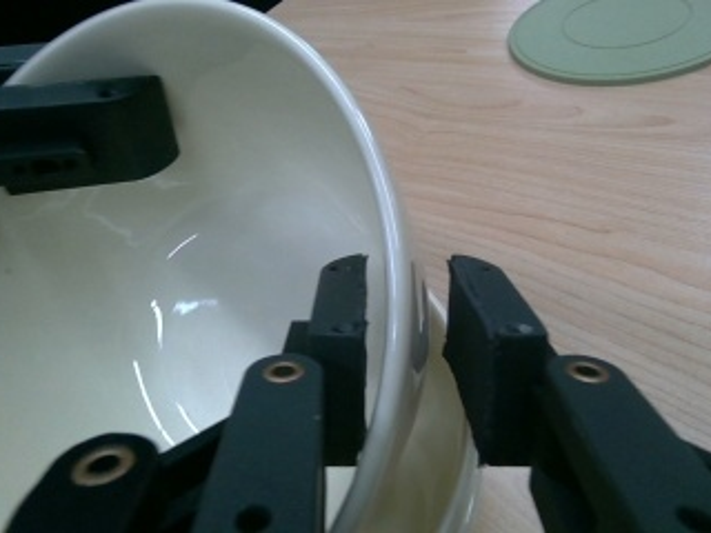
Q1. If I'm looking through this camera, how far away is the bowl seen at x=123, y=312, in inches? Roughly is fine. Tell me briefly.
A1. Its depth is about 7 inches.

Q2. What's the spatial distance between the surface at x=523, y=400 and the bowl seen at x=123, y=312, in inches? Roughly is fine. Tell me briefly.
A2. That's roughly 6 inches.

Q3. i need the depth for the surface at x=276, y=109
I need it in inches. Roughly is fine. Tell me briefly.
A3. The surface at x=276, y=109 sits about 5 inches away.

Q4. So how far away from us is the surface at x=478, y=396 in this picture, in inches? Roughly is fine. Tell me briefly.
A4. Somewhere near 3 inches.

